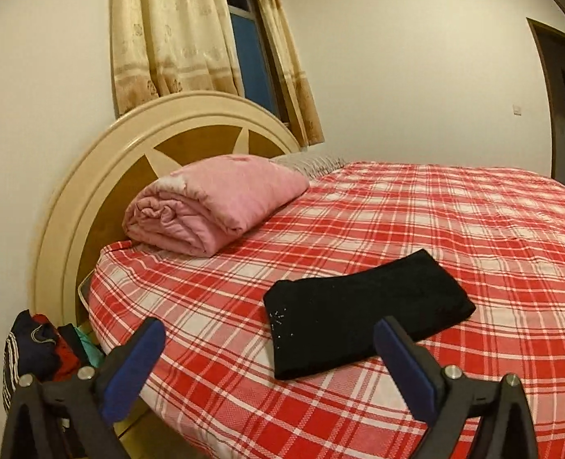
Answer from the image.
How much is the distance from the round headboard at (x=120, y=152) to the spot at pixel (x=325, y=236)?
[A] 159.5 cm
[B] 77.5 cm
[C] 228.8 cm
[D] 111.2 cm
B
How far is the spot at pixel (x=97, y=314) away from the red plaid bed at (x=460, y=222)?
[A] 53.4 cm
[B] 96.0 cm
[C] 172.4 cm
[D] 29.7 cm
B
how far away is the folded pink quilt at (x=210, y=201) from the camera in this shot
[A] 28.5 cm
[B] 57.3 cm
B
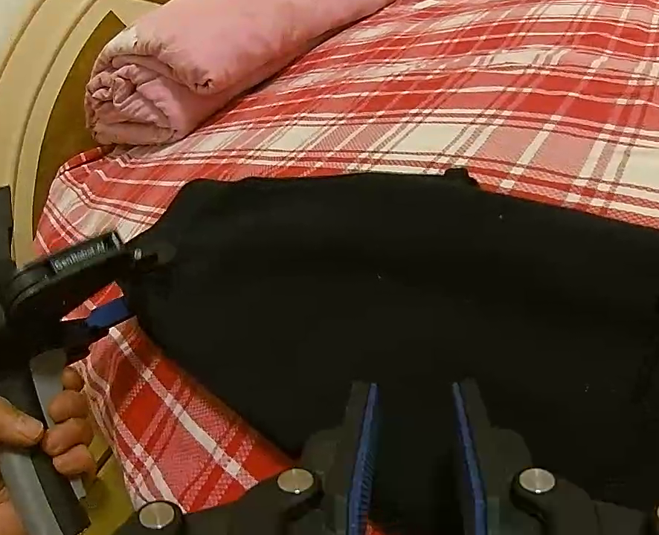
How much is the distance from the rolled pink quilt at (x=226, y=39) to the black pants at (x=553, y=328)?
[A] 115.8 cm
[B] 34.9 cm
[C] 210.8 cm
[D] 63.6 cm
D
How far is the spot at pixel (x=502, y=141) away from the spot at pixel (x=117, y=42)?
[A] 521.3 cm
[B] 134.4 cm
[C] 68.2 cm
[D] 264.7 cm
C
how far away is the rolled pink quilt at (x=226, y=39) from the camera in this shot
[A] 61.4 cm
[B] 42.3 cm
A
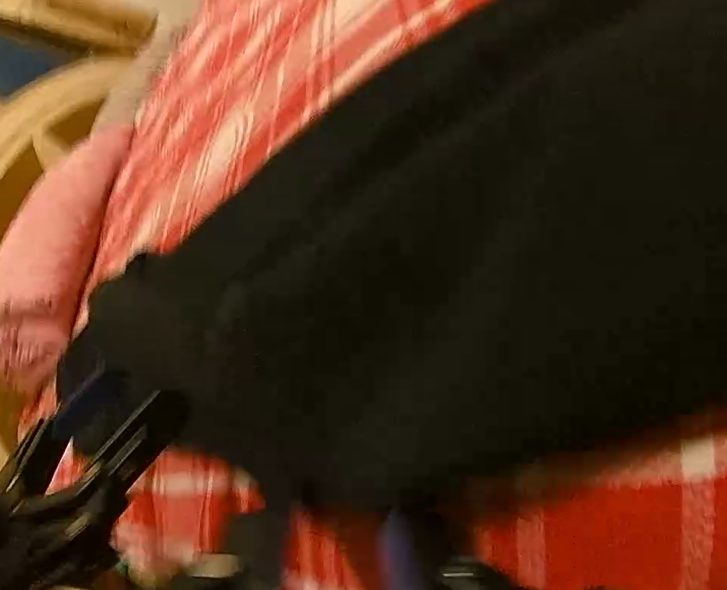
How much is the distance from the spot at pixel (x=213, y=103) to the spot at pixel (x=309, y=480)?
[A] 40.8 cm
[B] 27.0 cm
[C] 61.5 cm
A
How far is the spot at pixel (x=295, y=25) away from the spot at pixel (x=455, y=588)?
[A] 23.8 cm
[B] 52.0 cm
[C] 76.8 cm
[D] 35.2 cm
D
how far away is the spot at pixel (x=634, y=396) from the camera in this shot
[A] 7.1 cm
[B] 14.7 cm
A
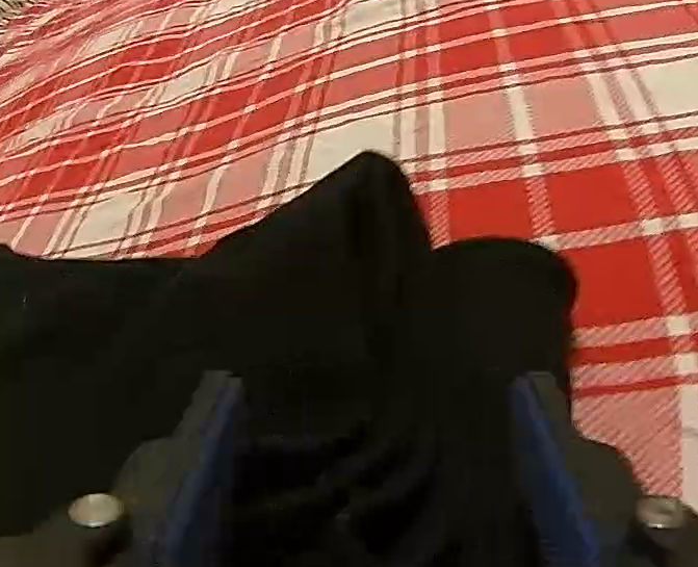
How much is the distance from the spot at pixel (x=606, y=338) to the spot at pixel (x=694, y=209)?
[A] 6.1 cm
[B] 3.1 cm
A
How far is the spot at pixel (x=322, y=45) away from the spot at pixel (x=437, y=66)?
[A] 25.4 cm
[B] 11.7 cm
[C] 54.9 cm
B
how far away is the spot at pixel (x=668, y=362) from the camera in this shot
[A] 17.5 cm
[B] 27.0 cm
A
